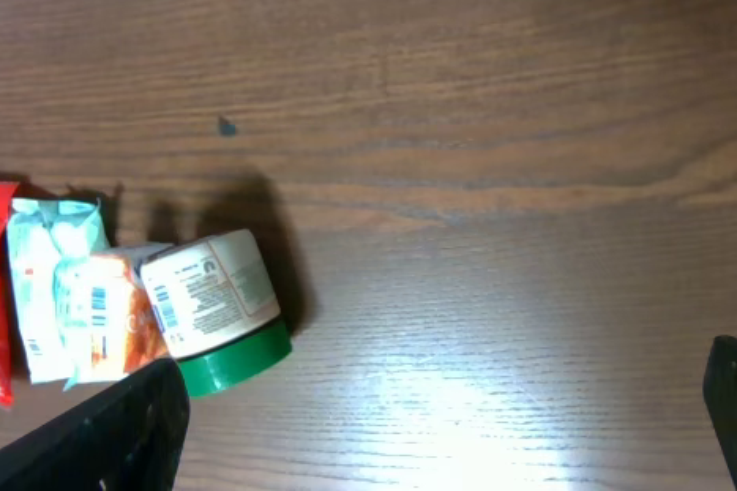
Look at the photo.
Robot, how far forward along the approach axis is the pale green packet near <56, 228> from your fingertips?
0.230 metres.

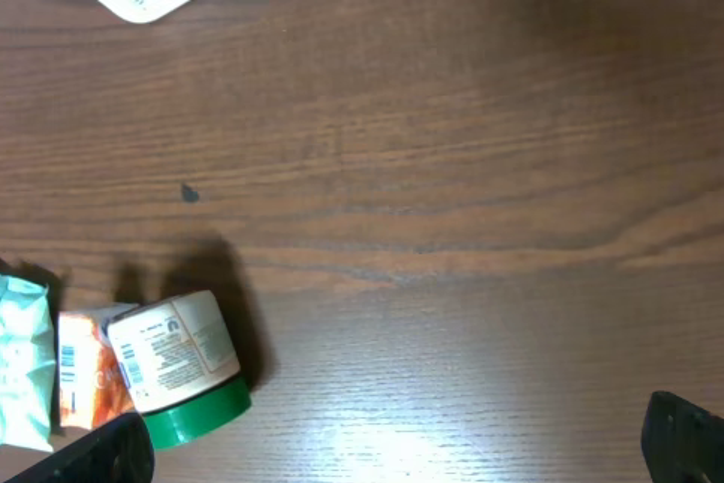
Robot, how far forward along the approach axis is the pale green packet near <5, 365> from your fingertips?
0.211 metres.

